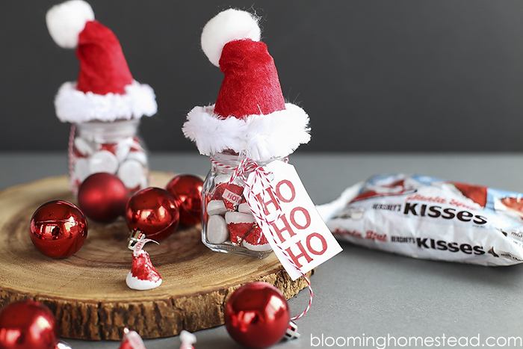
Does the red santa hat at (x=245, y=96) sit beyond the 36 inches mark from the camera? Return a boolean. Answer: False
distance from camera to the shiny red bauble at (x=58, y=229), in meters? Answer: 0.574 meters.
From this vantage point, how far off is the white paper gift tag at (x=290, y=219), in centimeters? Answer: 57.0 centimeters.
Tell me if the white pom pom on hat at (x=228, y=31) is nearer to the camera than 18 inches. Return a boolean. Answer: False
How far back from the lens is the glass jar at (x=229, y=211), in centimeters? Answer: 58.2 centimeters.
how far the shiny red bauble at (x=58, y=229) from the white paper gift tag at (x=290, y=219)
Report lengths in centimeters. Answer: 15.6 centimeters.
